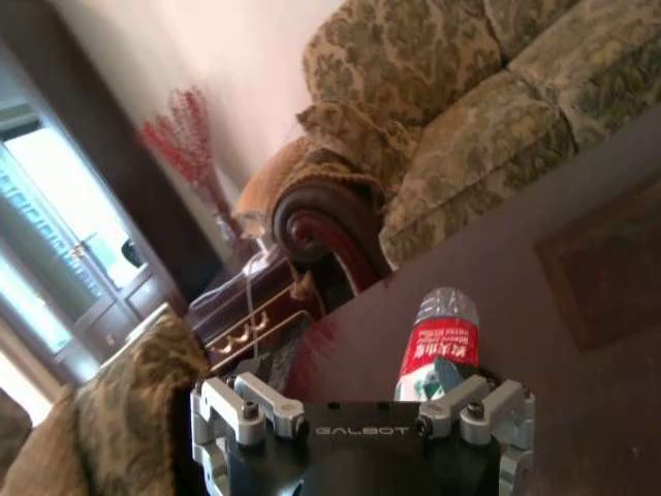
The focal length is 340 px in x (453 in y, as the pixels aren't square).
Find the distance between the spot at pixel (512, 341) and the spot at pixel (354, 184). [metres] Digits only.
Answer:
0.776
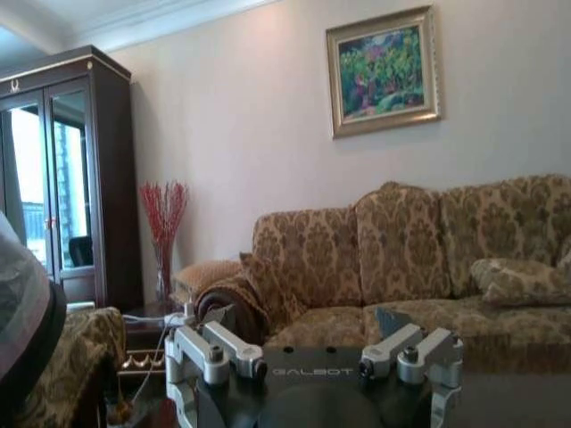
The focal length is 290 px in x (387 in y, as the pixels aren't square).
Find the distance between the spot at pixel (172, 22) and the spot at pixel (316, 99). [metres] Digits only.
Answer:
1.421
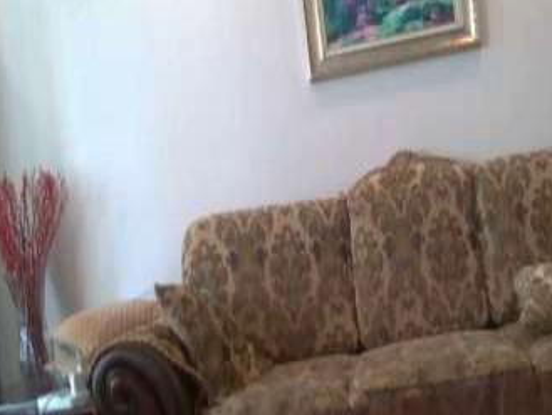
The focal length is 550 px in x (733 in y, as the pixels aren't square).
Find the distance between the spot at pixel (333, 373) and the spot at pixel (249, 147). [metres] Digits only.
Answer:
1.104
